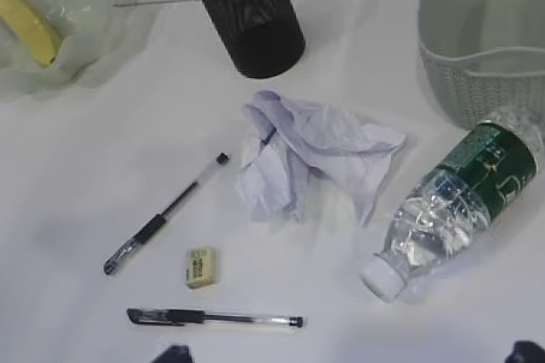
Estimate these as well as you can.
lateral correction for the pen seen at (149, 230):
Left.
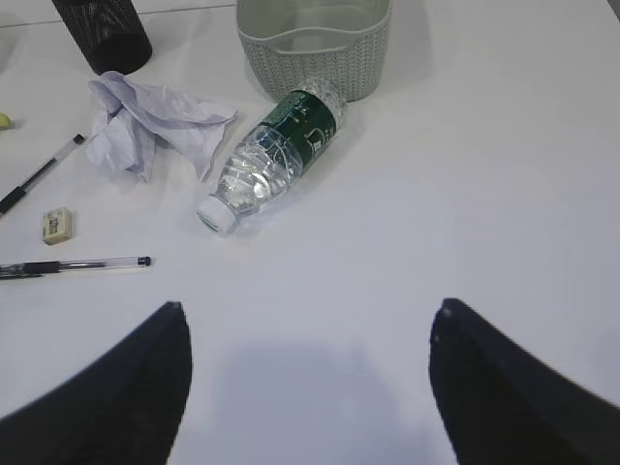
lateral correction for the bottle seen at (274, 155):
Left.
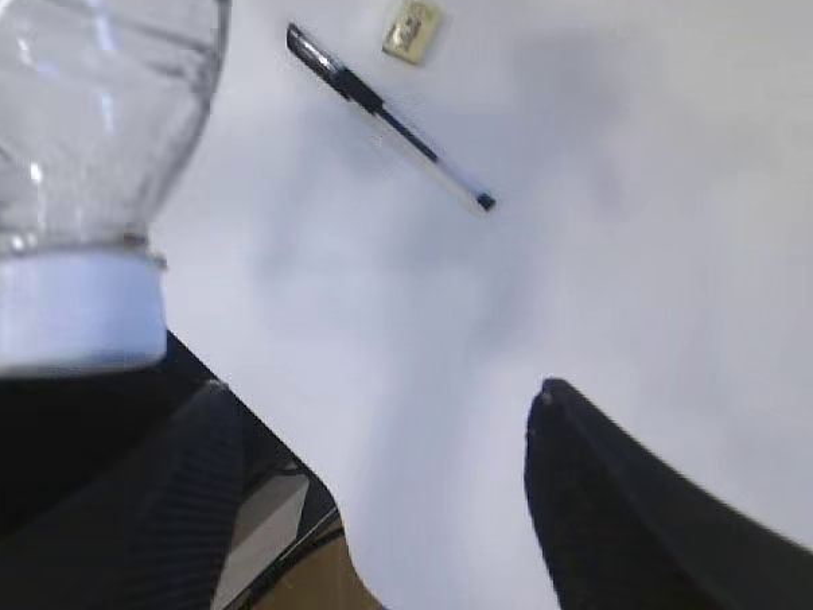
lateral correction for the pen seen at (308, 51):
Left.
